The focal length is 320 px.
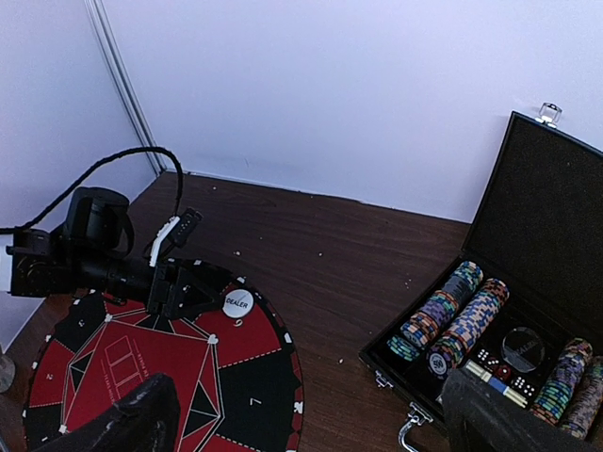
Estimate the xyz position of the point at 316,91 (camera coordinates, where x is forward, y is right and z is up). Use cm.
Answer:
(47.8, 1.6, 20.8)

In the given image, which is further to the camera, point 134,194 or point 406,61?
point 134,194

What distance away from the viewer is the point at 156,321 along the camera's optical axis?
0.440m

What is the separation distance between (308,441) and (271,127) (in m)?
0.499

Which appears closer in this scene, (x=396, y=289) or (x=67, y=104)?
(x=396, y=289)

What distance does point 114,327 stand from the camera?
1.436 ft

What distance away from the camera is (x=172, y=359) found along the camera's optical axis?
39.1cm

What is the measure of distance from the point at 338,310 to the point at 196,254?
0.881ft

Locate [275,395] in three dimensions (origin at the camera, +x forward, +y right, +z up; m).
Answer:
(0.343, -0.036, -0.205)

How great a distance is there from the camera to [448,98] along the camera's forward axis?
1.288ft

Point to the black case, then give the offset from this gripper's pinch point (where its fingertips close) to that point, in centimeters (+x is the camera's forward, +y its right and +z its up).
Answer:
(542,217), offset (22.6, 28.7, 6.2)

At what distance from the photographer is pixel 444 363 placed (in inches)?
12.18

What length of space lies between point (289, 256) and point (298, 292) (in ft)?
0.233

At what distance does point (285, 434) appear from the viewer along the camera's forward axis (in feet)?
1.005

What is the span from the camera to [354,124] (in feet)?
1.605

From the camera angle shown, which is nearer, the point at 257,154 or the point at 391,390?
the point at 391,390

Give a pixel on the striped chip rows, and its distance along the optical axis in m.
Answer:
(443,311), 0.347 m

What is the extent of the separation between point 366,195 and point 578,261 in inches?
14.73

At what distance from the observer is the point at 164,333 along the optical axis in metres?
0.423
